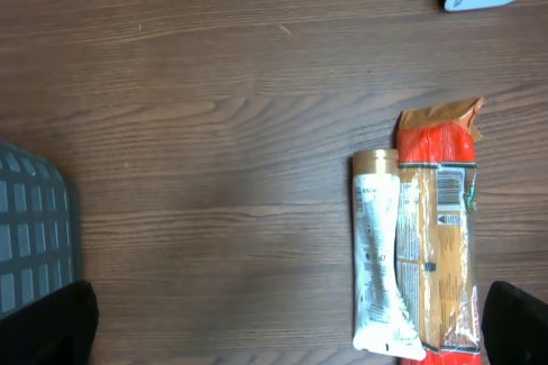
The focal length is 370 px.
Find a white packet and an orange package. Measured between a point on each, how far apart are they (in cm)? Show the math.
White packet: at (386, 335), depth ≈ 36.0 cm
Orange package: at (438, 134), depth ≈ 37.0 cm
Difference in the image plane ≈ 20.8 cm
Depth difference = 37.0 − 36.0 = 1.0 cm
Straight-line distance = √(difference in the image plane² + depth difference²) = √(20.8² + 1.0²) = 20.8 cm
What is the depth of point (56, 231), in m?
0.351
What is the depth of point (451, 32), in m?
0.430
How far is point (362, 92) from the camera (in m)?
0.424
